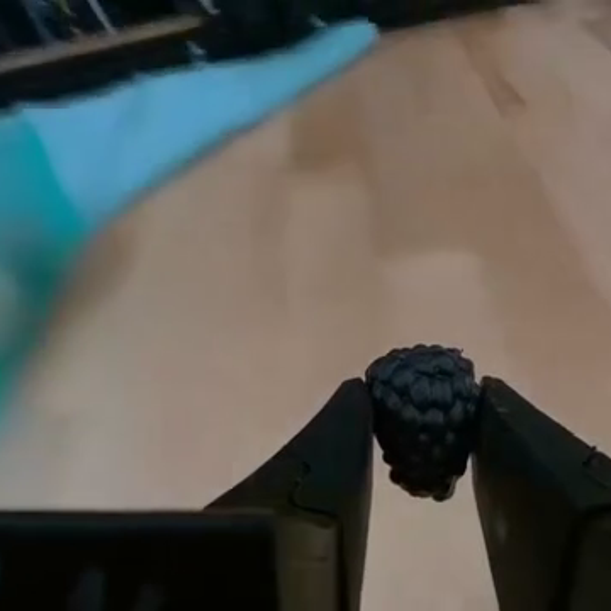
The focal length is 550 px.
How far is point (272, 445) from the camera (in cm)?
20.9
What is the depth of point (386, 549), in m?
0.175
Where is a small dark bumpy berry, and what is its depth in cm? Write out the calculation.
Pixel: (423, 387)
Endpoints: (416, 347), (440, 500)
Apparent span = √((440 − 416)² + (500 − 347)²) = 155 px
Real span ≈ 2.8 cm
Distance = focal length × real span ÷ apparent span = 550 × 2.8 ÷ 155 = 9.9 cm
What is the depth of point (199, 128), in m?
0.398
